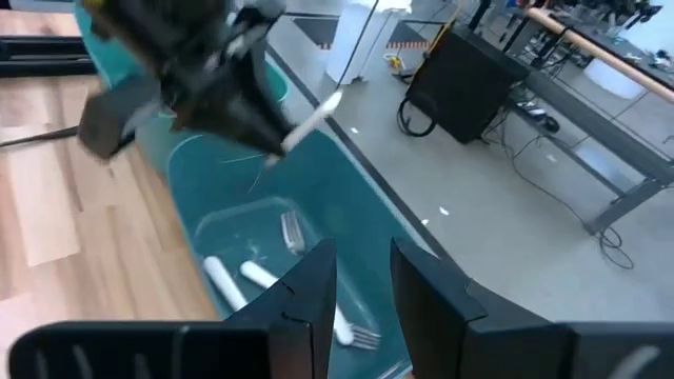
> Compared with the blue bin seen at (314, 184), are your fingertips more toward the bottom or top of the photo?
bottom
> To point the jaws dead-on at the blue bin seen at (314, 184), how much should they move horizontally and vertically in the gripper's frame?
left by 3.6 centimetres, then down by 8.9 centimetres
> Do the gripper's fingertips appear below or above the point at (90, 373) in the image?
above
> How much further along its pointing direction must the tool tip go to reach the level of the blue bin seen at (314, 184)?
~31.5 centimetres
